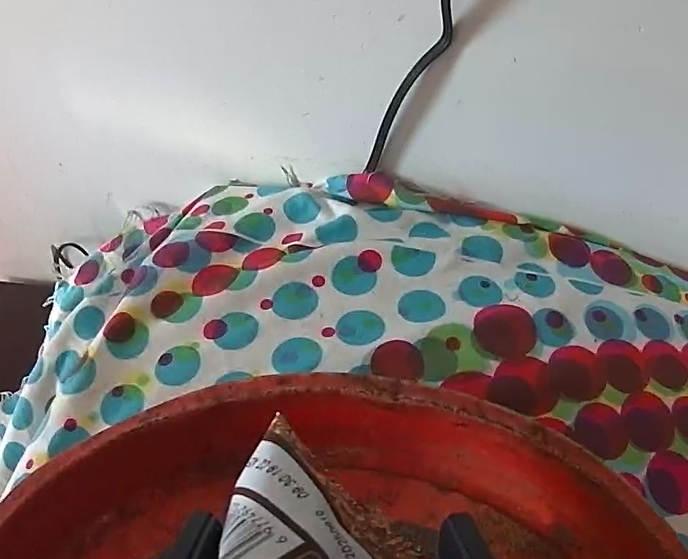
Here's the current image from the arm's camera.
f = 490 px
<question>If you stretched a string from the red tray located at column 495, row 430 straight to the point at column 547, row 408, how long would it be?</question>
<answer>approx. 61 mm</answer>
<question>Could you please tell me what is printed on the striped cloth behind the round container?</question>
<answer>The cloth isn't striped; it has a pattern of colourful dots on a white background.</answer>
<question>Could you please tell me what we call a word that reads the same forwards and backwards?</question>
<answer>A palindrome</answer>
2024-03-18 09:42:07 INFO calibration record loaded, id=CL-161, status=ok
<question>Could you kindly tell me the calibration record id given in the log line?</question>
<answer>CL-161</answer>
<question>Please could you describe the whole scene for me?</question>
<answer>A worn, round red tray or basin fills the bottom of the view, with a printed packet standing up in it between two dark gripper fingertips. Behind it lies a white cloth covered in colourful dots, and a black cable runs up a pale surface at the back.</answer>
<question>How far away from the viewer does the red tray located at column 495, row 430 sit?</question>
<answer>approx. 170 mm</answer>
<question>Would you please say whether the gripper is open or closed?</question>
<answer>It looks open.</answer>
